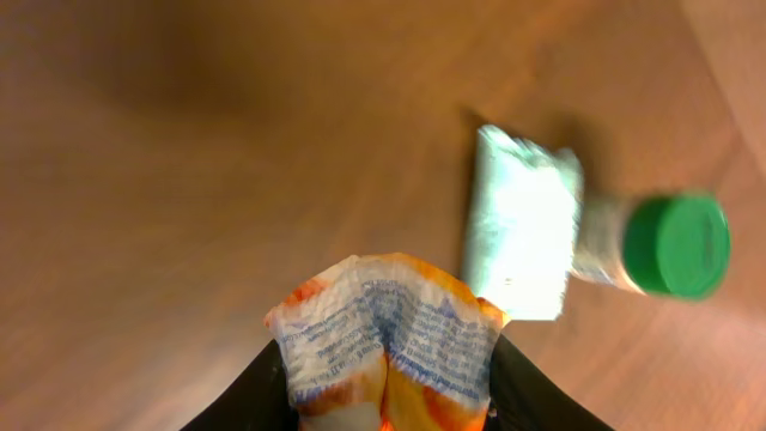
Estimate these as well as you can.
I need to move sideways to line up with the green cap, and the move is 17.6 centimeters right.
The picture puts the green cap at a depth of 22.9 centimeters.
